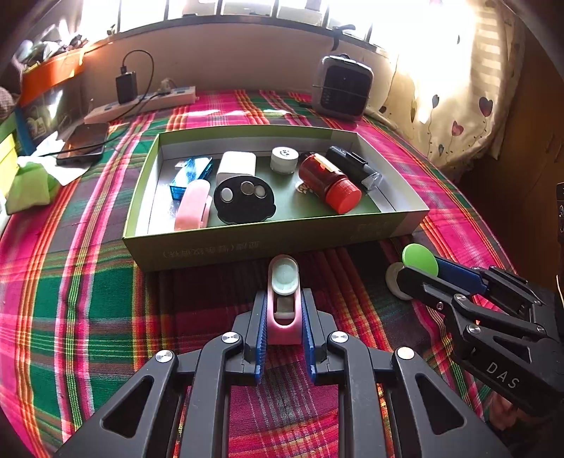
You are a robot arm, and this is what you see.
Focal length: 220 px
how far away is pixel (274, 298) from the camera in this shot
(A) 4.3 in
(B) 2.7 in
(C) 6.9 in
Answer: (A)
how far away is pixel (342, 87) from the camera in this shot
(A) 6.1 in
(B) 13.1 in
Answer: (B)
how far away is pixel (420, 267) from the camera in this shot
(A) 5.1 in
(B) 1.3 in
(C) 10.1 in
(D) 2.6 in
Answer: (A)
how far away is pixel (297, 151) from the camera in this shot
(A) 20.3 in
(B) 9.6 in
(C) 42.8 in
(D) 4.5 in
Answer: (B)
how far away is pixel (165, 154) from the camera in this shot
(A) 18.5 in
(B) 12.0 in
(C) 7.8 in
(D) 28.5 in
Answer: (C)
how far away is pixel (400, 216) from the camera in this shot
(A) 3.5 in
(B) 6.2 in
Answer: (B)
